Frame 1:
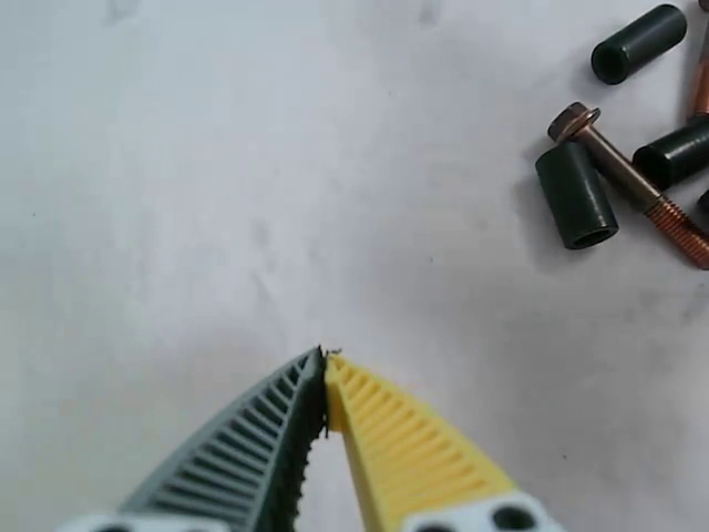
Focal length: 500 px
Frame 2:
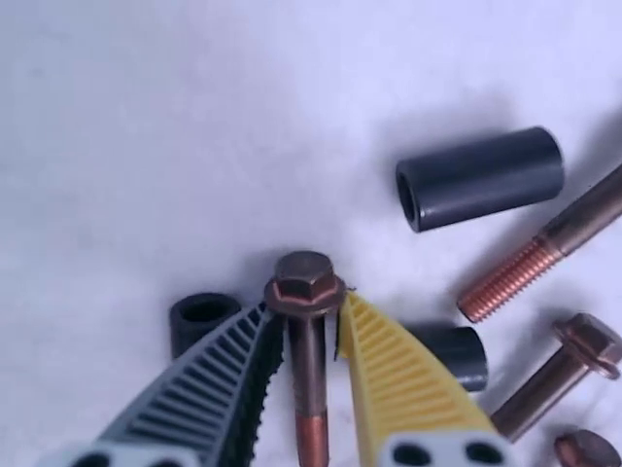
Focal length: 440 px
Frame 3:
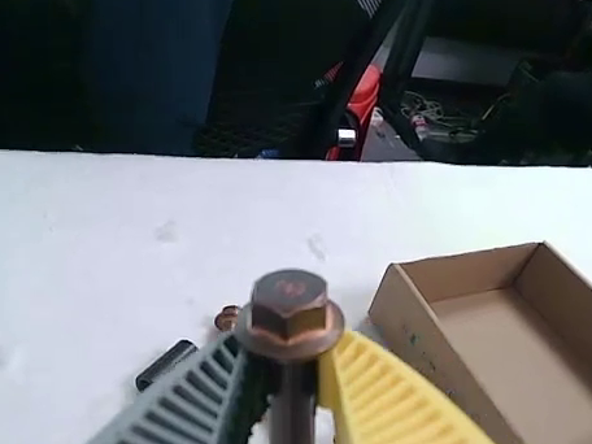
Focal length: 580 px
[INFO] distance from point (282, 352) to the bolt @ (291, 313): 0.009 m
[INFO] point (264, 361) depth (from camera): 0.115 m
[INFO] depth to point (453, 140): 2.380 m
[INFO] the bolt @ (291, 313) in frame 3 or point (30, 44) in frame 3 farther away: Point (30, 44) in frame 3
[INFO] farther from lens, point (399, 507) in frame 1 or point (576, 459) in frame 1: Point (576, 459) in frame 1
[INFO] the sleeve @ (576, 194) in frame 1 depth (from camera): 0.171 m
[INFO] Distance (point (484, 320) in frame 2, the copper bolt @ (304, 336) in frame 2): 0.058 m
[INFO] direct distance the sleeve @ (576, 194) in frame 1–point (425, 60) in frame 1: 0.088 m
